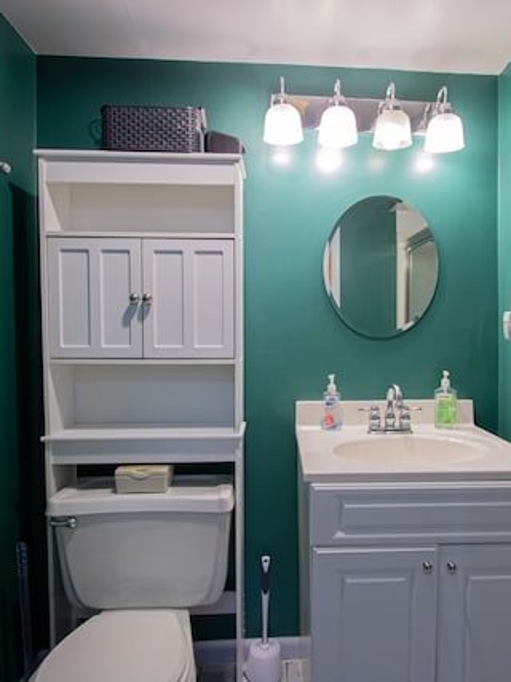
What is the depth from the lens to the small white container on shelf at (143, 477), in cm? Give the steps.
Opposite edges: (113, 479), (172, 479)
Actual span across the line of sight ≈ 18.6 cm
Apparent span = 172 - 113 = 59 px
Focal length ≈ 440 px
Distance = focal length × actual span / apparent span = 440 × 18.6 / 59 = 138.7 cm
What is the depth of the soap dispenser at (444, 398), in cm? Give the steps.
Opposite edges: (445, 370), (446, 427)
Actual span across the line of sight ≈ 21.0 cm
Apparent span = √((446 - 445)² + (427 - 370)²) = 57 px
Distance = focal length × actual span / apparent span = 440 × 21.0 / 57 = 162.1 cm
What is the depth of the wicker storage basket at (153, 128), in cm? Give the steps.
Opposite edges: (100, 127), (205, 130)
Actual span across the line of sight ≈ 33.6 cm
Apparent span = √((205 - 100)² + (130 - 127)²) = 105 px
Distance = focal length × actual span / apparent span = 440 × 33.6 / 105 = 140.8 cm
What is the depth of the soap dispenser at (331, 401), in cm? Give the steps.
Opposite edges: (331, 373), (331, 430)
Actual span across the line of sight ≈ 20.8 cm
Apparent span = 430 - 373 = 57 px
Distance = focal length × actual span / apparent span = 440 × 20.8 / 57 = 160.6 cm
